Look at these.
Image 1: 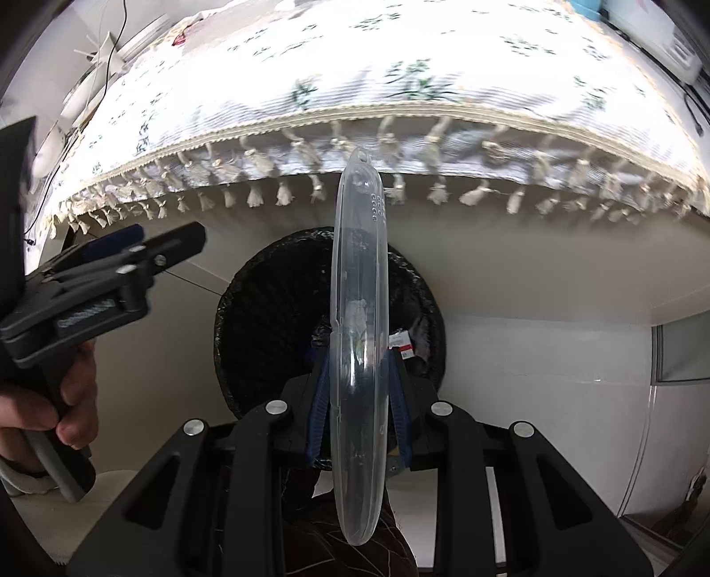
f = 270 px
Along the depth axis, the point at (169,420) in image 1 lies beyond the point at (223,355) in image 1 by 6.4 inches.
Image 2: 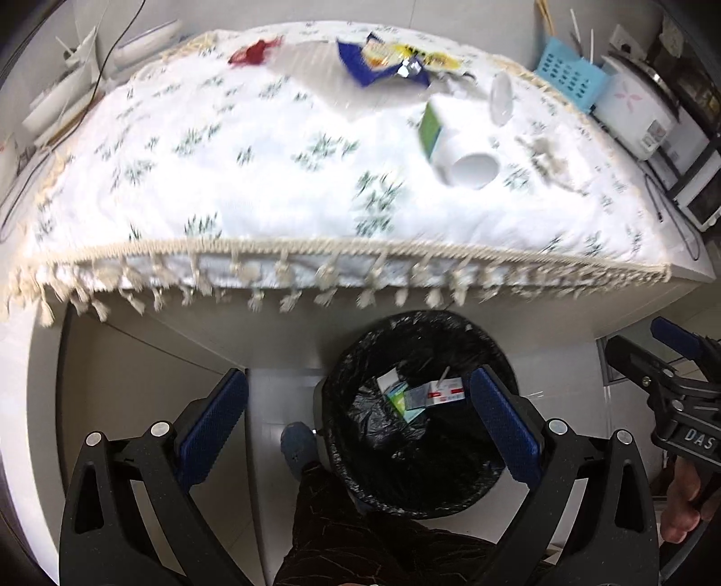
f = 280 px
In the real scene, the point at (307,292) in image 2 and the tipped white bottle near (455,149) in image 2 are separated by 6.2 inches, point to point.
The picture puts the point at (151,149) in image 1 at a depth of 5.6 inches.
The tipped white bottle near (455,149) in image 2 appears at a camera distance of 5.7 inches.
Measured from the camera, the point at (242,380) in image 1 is 12.6 inches away.
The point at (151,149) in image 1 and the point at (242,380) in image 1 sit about 11.3 inches from each other.
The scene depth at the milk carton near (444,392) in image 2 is 17.0 inches.
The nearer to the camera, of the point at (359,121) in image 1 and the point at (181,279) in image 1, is the point at (359,121) in image 1.
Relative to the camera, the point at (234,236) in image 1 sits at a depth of 15.1 inches.
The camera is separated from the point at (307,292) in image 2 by 9.0 inches.
